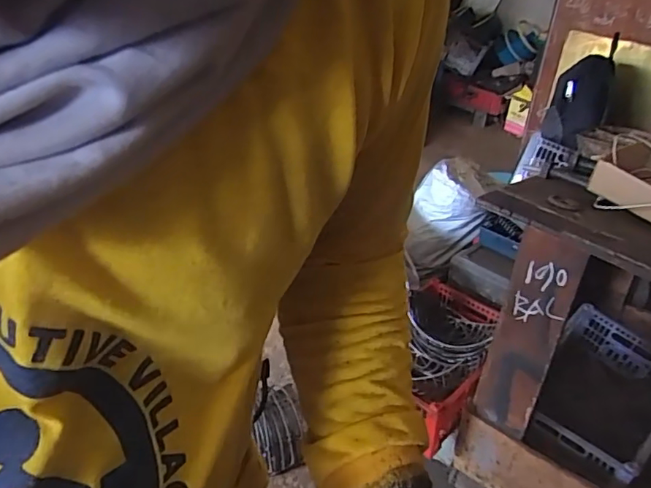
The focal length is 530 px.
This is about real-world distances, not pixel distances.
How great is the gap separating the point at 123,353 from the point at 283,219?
0.286 ft

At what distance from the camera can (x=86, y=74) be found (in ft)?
0.456

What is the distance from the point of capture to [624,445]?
1140mm

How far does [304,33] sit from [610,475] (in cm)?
122.6

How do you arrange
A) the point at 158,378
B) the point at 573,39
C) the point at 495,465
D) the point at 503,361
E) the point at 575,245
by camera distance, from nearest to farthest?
1. the point at 158,378
2. the point at 575,245
3. the point at 503,361
4. the point at 495,465
5. the point at 573,39

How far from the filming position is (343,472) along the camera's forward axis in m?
0.315

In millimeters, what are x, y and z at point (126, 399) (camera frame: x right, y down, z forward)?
(-86, 67, 235)

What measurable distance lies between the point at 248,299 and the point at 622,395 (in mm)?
1319

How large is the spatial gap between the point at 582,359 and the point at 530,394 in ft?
1.550

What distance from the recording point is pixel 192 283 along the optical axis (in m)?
0.210

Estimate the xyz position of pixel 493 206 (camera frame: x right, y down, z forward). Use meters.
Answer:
(0.294, -0.066, 0.920)

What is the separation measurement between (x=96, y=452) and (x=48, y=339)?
0.065 metres

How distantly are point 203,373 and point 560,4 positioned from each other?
190.2cm

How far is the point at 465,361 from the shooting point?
1280mm

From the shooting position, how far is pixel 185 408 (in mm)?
260

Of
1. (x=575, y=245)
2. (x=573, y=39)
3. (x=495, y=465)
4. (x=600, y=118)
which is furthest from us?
(x=573, y=39)

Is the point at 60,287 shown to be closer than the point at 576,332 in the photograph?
Yes

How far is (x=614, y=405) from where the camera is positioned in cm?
124.1

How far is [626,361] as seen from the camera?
1373 mm

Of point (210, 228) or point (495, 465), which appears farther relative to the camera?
point (495, 465)

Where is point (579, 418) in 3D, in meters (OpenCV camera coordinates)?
(0.644, 0.443, 1.322)

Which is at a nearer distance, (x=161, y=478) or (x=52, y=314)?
(x=52, y=314)

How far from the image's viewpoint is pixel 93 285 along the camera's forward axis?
0.622 ft
